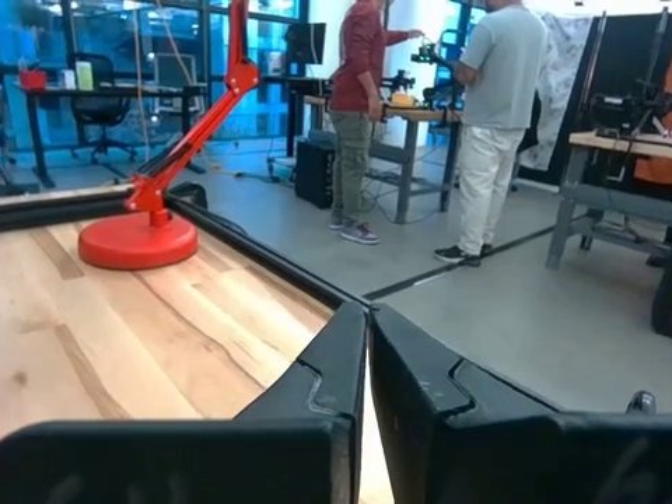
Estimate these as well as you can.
* **pixel (578, 177) vs pixel (177, 32) nearer:** pixel (578, 177)
* **farther one between pixel (266, 300) and pixel (412, 289):** pixel (412, 289)
* **pixel (90, 265) z distance from camera (feet):** 1.8
* **3D dist pixel (258, 408) to pixel (412, 289) (feet):** 7.2
* **pixel (664, 27) to pixel (266, 300) straight line (feet):** 10.3
* **pixel (664, 27) z distance from camera (feet):** 8.5
